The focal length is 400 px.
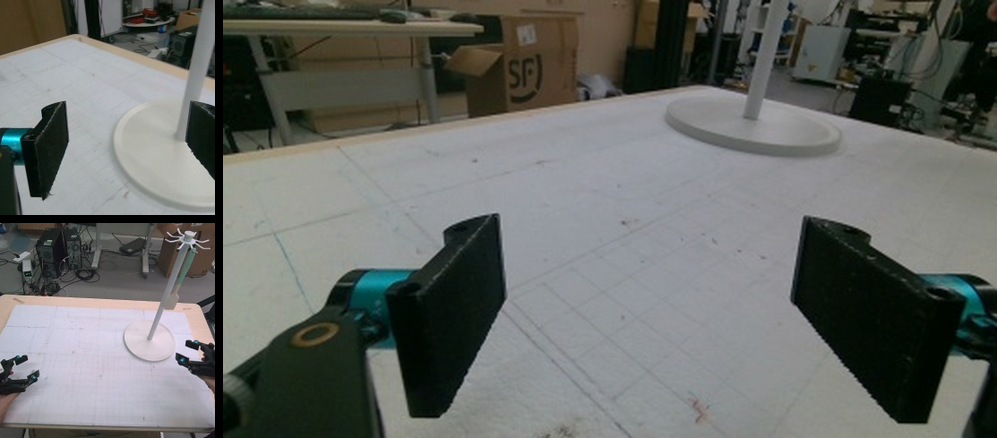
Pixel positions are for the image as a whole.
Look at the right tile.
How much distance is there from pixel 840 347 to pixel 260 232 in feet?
0.936

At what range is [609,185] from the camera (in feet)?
1.062

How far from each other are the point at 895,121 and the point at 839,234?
2986 mm

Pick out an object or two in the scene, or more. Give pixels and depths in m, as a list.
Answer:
- stand (751, 128): 0.471 m

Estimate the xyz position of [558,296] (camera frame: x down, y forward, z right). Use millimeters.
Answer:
(38, 198, -26)

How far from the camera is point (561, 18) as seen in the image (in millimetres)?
1906

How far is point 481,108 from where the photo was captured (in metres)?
1.934

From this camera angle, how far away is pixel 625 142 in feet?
1.388

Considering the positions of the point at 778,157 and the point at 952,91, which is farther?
the point at 952,91

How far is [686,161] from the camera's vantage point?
0.388 metres

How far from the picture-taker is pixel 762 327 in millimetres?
190

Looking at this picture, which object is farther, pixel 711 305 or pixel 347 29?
pixel 347 29

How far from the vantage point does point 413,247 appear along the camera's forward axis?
22.3 centimetres

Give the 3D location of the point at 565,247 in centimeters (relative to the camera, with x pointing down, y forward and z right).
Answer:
(1.7, 23.7, -2.7)

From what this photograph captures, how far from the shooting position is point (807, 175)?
1.254 ft

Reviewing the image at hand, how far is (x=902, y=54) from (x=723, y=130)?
3.727 metres

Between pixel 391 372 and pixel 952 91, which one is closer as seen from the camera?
pixel 391 372

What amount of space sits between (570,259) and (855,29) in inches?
168.52
